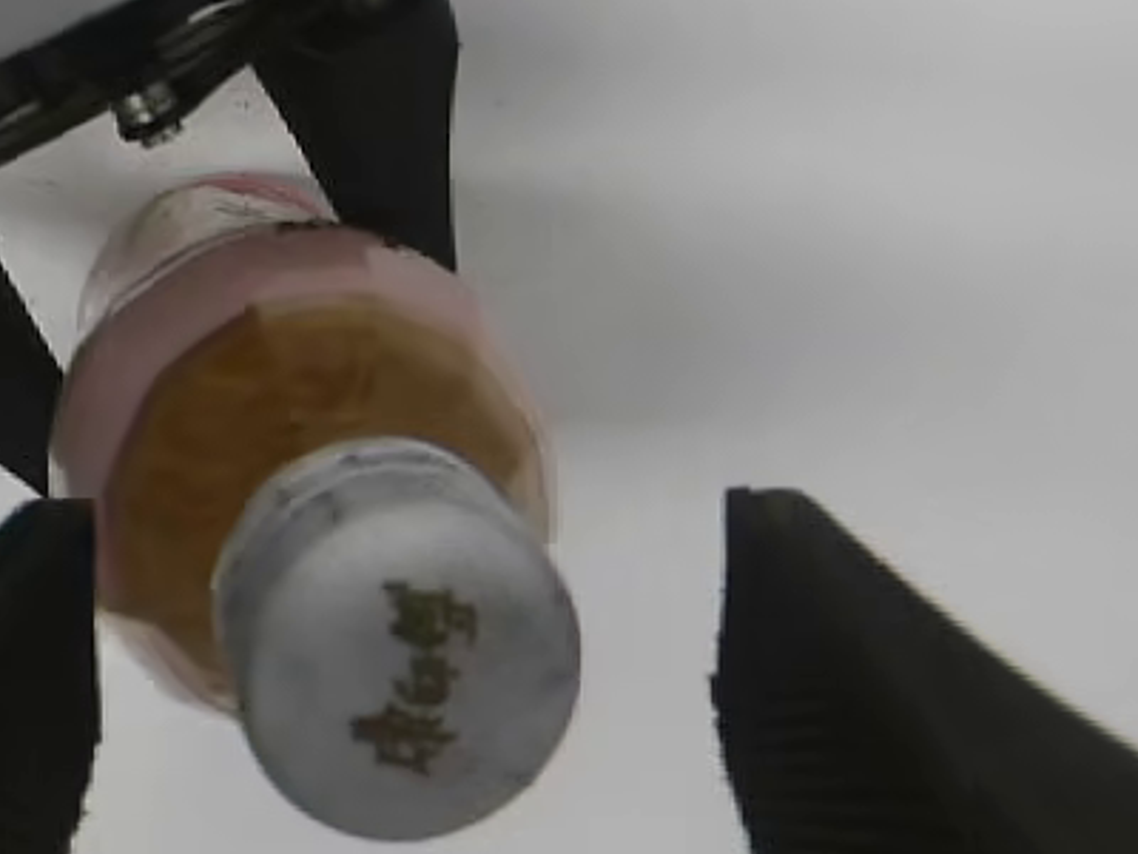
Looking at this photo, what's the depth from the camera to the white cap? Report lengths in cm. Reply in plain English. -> Looks like 11.2 cm.
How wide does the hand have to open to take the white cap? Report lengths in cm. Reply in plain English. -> Around 2.8 cm, I'd say.
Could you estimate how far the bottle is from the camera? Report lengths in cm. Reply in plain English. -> Depth: 14.6 cm.
